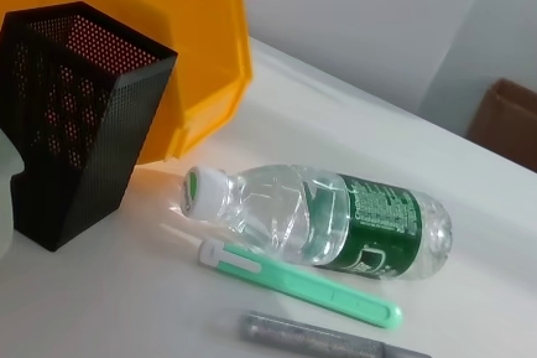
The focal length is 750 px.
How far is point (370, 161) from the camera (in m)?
0.689
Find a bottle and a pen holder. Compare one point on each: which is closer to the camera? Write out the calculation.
Bottle: pixel (301, 214), depth ≈ 45.3 cm
Pen holder: pixel (76, 81), depth ≈ 37.1 cm
Compare the depths: 37.1 < 45.3
Closer: pen holder
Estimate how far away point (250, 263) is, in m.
0.437
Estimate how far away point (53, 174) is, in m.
0.388
